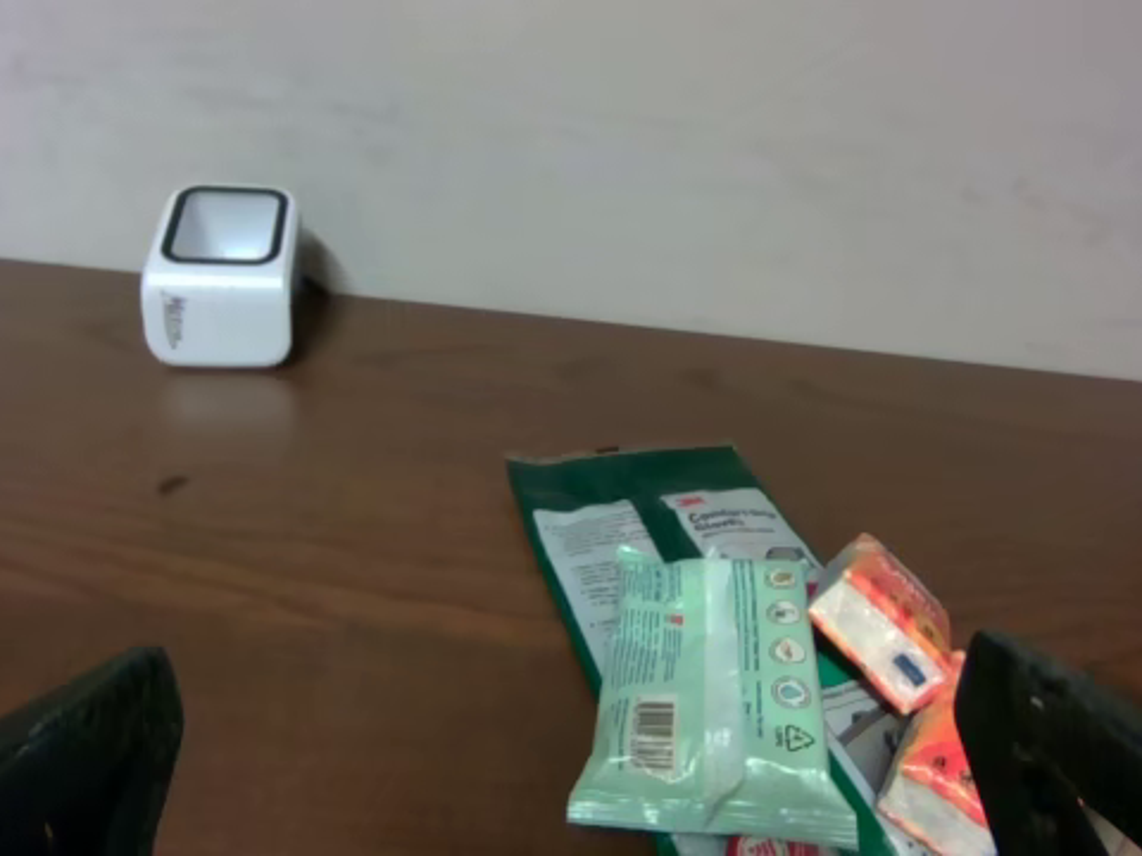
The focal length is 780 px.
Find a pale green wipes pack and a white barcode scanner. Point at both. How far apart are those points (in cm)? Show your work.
Pale green wipes pack: pixel (717, 700), depth ≈ 25.8 cm
White barcode scanner: pixel (222, 272), depth ≈ 47.2 cm
Gap across the image ≈ 31.8 cm
Depth gap = 47.2 − 25.8 = 21.4 cm
Total distance = √(gap across the image² + depth gap²) = √(31.8² + 21.4²) = 38.3 cm
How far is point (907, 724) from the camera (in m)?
0.28
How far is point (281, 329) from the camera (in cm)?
48.8
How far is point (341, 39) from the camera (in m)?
0.53
